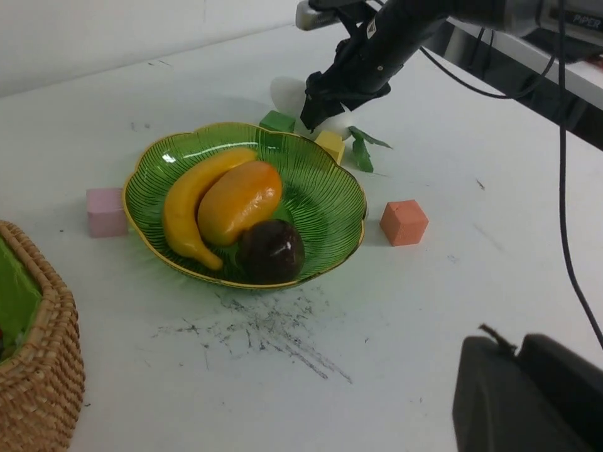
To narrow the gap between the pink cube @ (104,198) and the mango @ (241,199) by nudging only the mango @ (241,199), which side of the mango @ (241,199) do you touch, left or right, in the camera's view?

right

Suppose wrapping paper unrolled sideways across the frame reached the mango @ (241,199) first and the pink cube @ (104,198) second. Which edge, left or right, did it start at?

right

